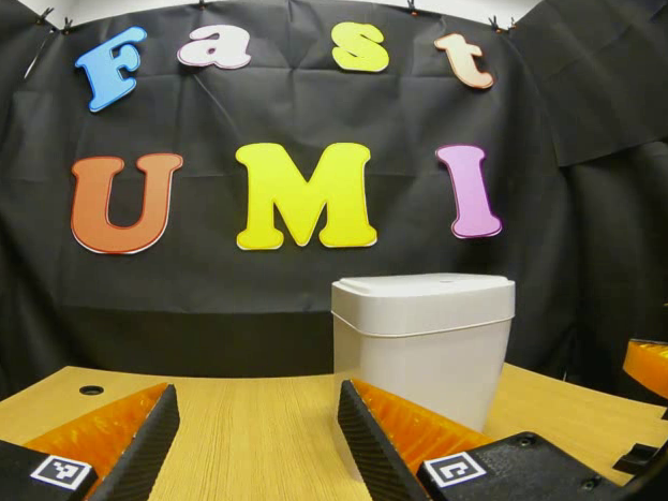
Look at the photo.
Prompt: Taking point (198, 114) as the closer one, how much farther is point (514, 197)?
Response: Around 0.142 m

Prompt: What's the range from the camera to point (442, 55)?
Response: Around 0.966 m

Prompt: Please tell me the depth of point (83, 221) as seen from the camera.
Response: Around 0.625 m

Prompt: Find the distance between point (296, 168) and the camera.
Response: Around 0.797 m

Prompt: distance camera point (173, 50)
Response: Around 0.754 m

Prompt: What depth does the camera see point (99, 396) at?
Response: Around 0.452 m

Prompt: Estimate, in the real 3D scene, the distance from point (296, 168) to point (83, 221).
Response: Around 0.530 m

